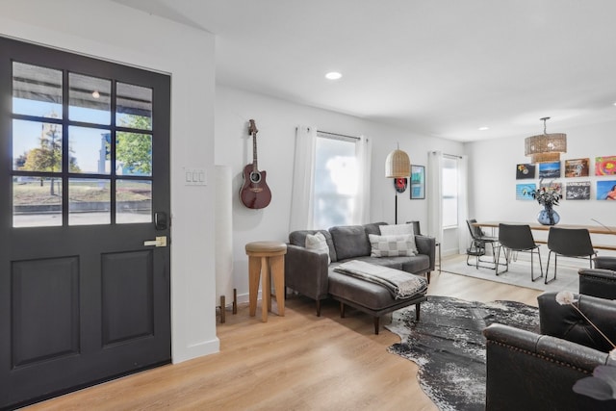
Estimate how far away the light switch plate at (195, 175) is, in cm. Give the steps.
Endpoints: (184, 176), (207, 176)
Physical size ≈ 18.2 cm
Size in the image = 207 - 184 = 23 px
Focal length ≈ 310 px
Depth = focal length × physical size / size in the image = 310 × 18.2 / 23 = 245.3 cm
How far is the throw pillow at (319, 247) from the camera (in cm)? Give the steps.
Endpoints: (305, 240), (331, 258)
Physical size ≈ 37.6 cm
Size in the image = √((331 - 305)² + (258 - 240)²) = 32 px
Depth = focal length × physical size / size in the image = 310 × 37.6 / 32 = 364.2 cm
